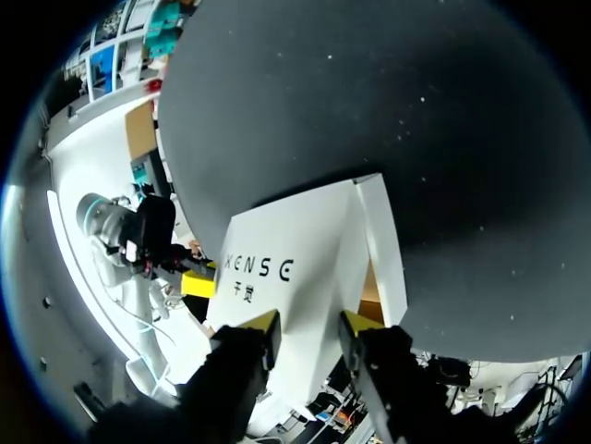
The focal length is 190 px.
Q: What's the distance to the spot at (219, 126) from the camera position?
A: Approximately 9.3 in.
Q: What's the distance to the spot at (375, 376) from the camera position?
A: Approximately 2.0 in.
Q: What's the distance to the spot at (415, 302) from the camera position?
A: Approximately 6.7 in.
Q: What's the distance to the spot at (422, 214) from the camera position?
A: Approximately 5.1 in.
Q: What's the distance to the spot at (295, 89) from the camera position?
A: Approximately 5.5 in.
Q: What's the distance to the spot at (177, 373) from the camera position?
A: Approximately 79.2 in.
